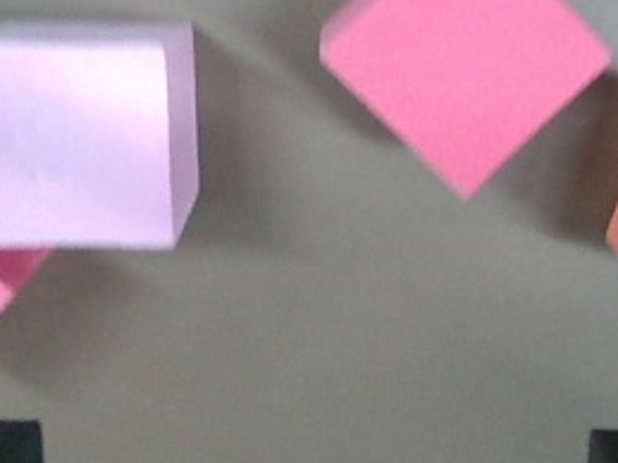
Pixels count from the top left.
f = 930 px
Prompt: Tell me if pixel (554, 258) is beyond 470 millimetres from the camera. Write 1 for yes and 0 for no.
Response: 0

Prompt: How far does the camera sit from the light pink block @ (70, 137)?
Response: around 266 millimetres

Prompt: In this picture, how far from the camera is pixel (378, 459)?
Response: around 364 millimetres

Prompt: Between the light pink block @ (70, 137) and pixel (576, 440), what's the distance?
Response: around 222 millimetres

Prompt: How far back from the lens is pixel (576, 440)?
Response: around 359 millimetres

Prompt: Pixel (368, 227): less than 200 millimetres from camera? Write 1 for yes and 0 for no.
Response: 0

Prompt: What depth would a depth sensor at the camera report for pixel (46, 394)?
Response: around 359 millimetres

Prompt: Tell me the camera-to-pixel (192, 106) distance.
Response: around 313 millimetres

